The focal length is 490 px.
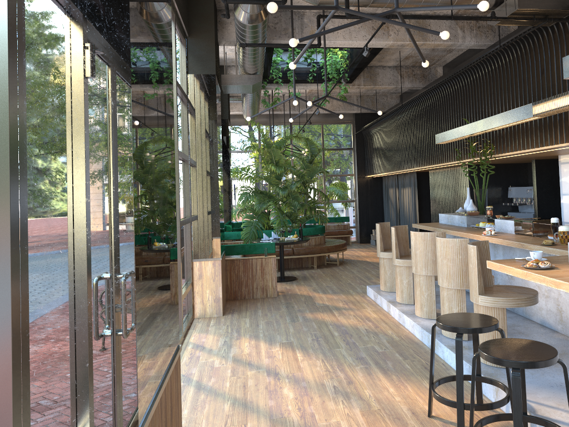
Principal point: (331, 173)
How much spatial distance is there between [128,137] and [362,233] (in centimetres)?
1361

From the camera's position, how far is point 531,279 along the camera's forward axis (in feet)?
10.2

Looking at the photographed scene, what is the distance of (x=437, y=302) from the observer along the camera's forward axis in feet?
20.7

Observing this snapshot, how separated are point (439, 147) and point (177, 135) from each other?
535 cm

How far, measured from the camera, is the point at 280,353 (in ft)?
16.3

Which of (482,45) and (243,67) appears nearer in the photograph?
(243,67)

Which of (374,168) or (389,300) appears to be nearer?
(389,300)

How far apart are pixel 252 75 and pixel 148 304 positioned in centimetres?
617

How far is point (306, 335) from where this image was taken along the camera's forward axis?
219 inches

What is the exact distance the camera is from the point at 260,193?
1131 centimetres

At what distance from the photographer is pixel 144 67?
2.05m

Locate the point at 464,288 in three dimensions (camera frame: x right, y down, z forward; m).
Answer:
(1.26, 1.08, 4.67)

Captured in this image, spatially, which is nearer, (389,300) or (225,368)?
(225,368)

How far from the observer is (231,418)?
3.56m

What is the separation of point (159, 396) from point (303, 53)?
8.59 feet

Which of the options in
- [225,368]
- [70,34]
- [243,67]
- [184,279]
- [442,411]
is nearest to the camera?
[70,34]

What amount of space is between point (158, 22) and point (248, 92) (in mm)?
5984

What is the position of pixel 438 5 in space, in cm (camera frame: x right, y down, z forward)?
(113, -178, 521)

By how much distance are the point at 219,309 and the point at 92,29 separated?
540 cm

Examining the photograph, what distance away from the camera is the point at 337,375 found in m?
4.32

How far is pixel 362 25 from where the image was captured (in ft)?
25.8

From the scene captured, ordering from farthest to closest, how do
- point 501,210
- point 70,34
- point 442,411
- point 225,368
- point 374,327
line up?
point 501,210 → point 374,327 → point 225,368 → point 442,411 → point 70,34

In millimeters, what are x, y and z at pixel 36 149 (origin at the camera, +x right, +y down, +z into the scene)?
(-1039, -85, 1740)
